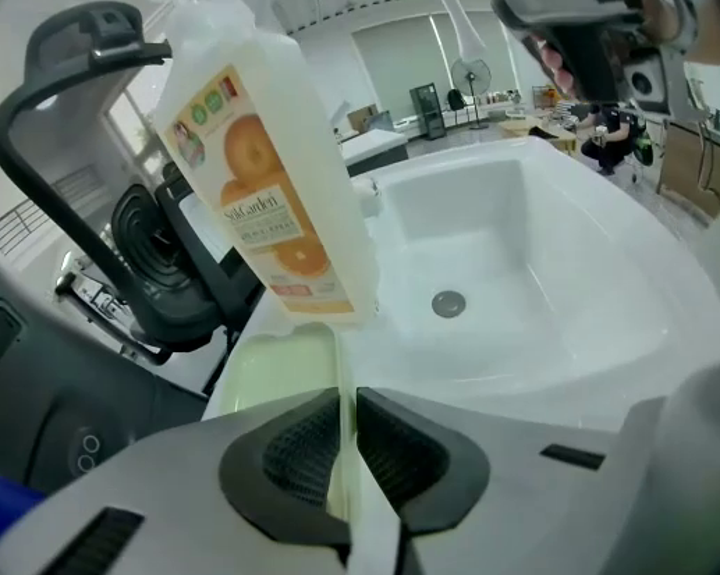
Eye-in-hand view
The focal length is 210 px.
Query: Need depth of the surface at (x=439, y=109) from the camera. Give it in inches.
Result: 131.7 inches
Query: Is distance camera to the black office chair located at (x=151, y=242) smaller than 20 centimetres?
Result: Nope
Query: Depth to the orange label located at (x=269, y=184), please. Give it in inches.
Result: 4.3 inches
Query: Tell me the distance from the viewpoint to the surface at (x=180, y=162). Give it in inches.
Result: 4.1 inches
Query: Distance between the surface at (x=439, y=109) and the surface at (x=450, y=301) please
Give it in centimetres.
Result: 487.0 centimetres
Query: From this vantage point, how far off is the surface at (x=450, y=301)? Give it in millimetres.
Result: 365 millimetres
